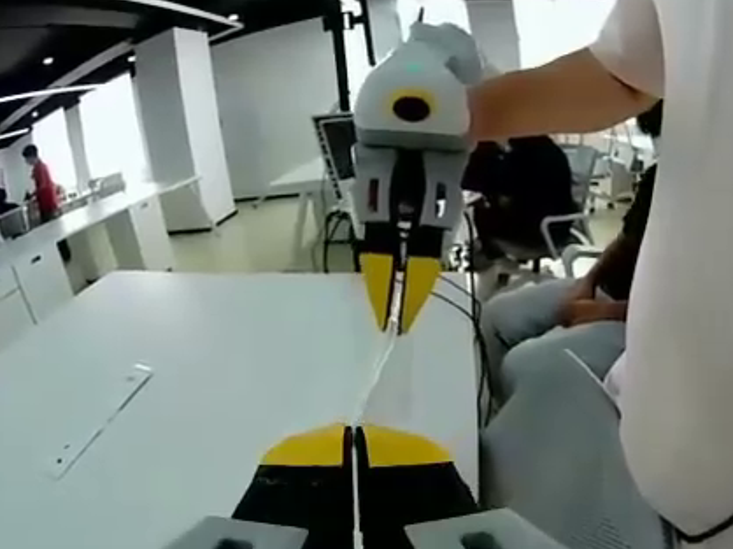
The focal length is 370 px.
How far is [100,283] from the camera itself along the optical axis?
105.7 cm

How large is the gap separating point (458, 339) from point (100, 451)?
647 mm

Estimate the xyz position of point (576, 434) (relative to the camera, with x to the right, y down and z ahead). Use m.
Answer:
(0.203, 0.156, 0.293)

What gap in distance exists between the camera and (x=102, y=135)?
4.444m

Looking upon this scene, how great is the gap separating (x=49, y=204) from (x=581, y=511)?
16.139 feet

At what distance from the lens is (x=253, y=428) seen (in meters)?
0.496

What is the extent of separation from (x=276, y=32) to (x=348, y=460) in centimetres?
517.7

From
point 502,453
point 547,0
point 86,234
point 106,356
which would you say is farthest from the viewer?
point 547,0

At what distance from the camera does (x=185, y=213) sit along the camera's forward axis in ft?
13.670

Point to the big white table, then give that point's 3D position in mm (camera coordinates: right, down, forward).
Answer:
(127,462), at (-350, 289, 416)

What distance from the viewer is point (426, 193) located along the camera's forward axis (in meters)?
0.243

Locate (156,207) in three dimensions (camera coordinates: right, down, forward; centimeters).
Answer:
(-197.0, -60.7, 305.0)

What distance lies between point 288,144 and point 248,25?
1.825 meters

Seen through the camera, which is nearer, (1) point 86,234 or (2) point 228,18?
(1) point 86,234

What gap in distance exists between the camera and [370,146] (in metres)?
0.252

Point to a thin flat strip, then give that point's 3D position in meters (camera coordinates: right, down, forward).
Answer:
[95,418], at (-0.473, 0.266, 0.491)

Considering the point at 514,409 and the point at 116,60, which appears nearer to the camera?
the point at 514,409

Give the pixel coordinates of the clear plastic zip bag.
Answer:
[377, 383]

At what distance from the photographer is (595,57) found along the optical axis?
11.09 inches

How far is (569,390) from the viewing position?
13.01 inches
